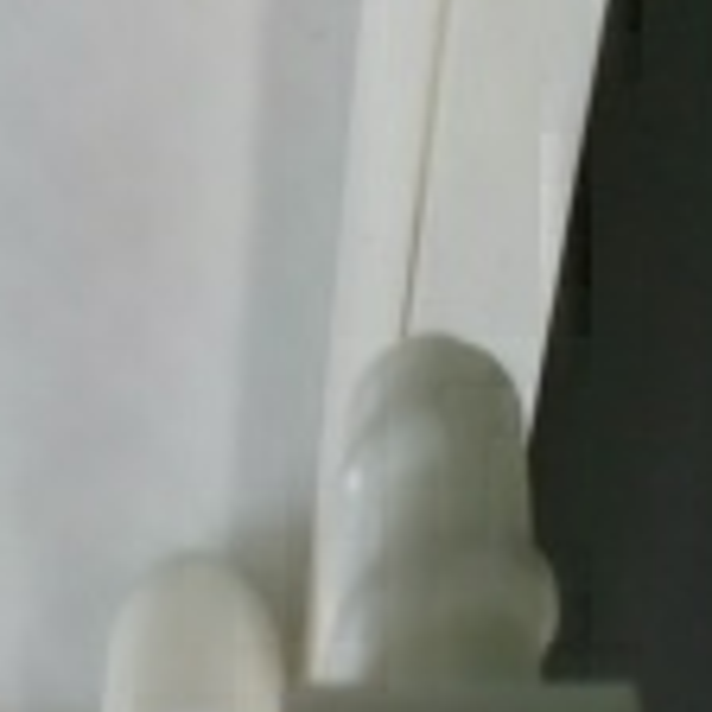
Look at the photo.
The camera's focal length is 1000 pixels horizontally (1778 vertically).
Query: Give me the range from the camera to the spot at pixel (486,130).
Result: around 135 mm
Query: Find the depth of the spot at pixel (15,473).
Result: around 179 mm
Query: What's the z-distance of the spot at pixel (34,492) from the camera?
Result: around 180 mm
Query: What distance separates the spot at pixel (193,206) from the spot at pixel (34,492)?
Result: around 43 mm
